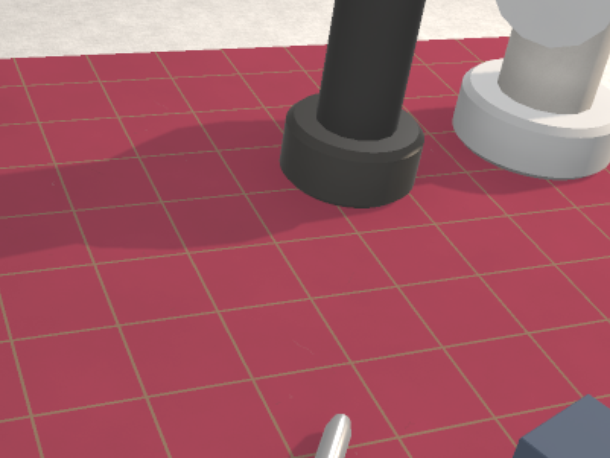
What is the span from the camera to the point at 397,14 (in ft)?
1.670

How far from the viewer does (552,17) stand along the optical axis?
1.862ft

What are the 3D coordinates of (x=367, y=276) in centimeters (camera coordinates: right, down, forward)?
(3.1, 2.3, 50.5)

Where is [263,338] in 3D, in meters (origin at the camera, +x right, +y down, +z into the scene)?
(-0.018, 0.049, 0.454)

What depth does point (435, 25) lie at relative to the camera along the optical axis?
266.0 cm

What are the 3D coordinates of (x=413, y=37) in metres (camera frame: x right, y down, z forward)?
(0.055, -0.097, 0.524)

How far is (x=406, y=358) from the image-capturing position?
1.499ft

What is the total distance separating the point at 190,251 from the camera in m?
0.501

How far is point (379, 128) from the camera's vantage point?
1.788ft

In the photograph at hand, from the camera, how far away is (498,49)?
770 millimetres

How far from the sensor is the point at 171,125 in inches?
23.75

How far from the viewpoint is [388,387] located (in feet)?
1.440
